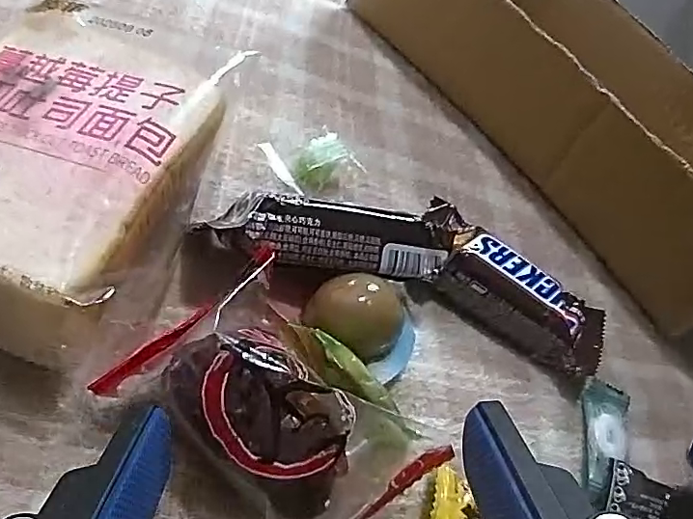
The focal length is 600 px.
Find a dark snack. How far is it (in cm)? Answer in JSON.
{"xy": [274, 425], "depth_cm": 11.7}
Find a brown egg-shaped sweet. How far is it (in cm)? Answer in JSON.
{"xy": [360, 308], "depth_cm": 16.7}
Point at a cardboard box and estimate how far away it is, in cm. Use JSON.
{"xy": [569, 86], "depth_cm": 23.1}
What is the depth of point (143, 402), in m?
0.142
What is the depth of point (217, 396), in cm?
11.7
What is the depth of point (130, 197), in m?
0.139
